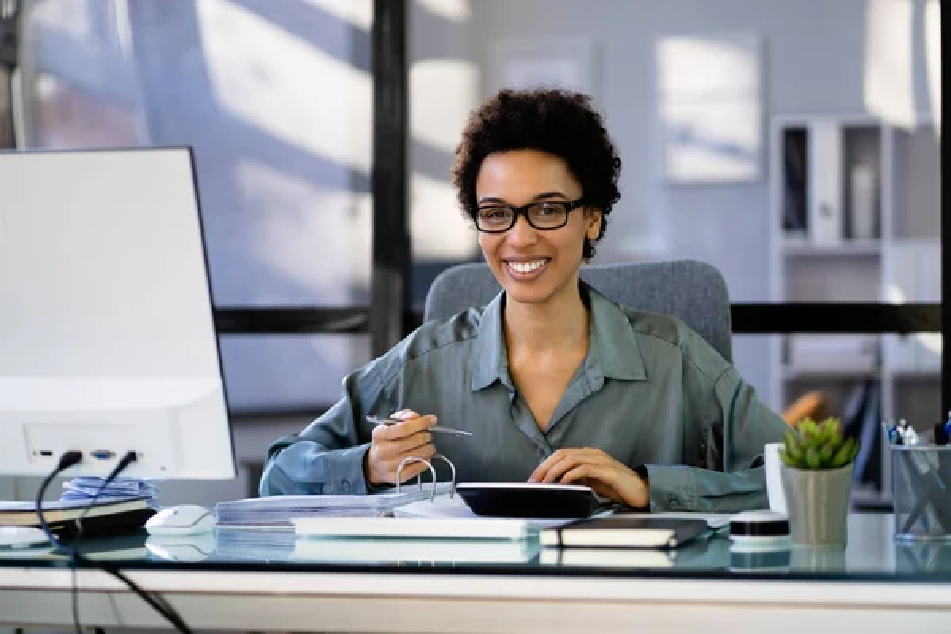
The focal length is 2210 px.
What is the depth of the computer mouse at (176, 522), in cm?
230.1
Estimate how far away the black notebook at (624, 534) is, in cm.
211.6
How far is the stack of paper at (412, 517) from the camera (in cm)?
221.4
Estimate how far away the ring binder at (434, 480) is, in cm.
256.4
